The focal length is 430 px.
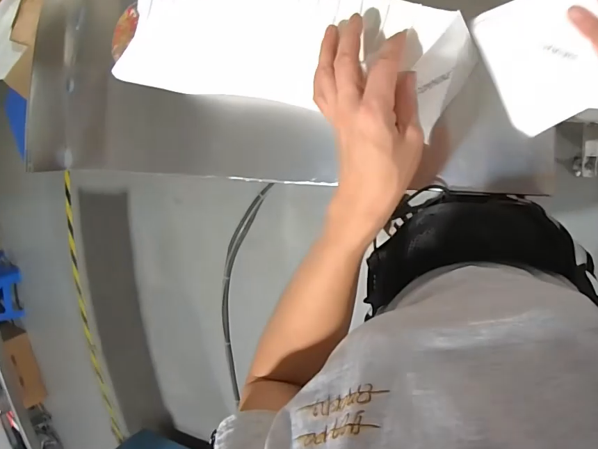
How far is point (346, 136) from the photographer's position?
1.018 ft

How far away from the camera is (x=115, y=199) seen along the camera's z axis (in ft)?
6.056

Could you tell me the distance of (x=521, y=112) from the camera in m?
0.359

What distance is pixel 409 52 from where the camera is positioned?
12.73 inches

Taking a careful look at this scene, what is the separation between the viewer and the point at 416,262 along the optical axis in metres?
0.437

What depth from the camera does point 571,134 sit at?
105.3cm

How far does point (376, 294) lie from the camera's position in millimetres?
463

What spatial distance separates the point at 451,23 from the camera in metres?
0.309

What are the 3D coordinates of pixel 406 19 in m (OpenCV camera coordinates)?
(0.081, -0.170, 0.320)

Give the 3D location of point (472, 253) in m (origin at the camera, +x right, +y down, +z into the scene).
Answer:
(0.178, 0.032, 0.418)

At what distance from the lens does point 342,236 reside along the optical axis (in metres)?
0.332
